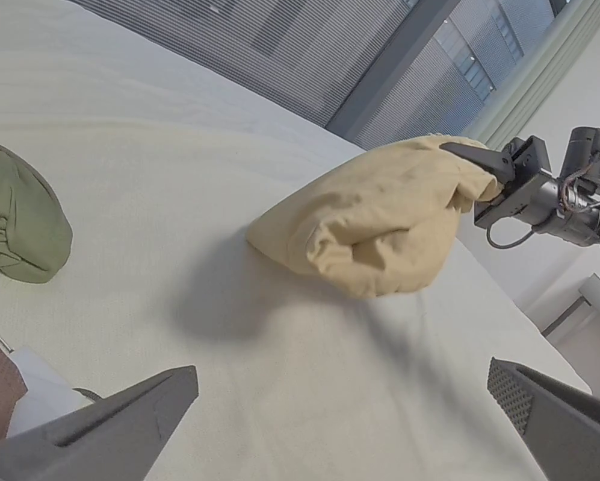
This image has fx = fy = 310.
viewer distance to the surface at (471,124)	63.6 in
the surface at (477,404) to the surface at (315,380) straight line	11.5 in
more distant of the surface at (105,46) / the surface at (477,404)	the surface at (105,46)
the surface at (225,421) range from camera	8.7 in
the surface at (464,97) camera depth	63.0 in
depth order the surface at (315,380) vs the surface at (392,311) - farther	the surface at (392,311)
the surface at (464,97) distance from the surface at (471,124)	6.9 in
